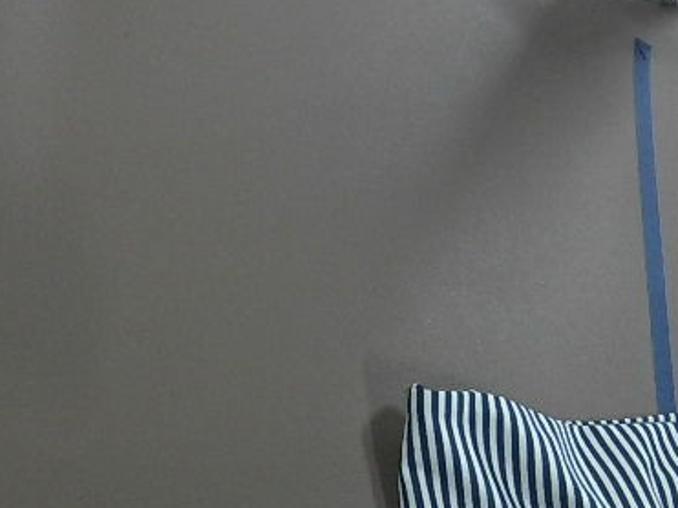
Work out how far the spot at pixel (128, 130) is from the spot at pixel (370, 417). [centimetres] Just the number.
17.2
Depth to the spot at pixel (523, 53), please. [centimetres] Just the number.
46.9
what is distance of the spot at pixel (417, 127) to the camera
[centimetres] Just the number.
43.5
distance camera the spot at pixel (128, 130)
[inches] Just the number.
15.6
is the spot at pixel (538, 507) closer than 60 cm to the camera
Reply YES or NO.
YES
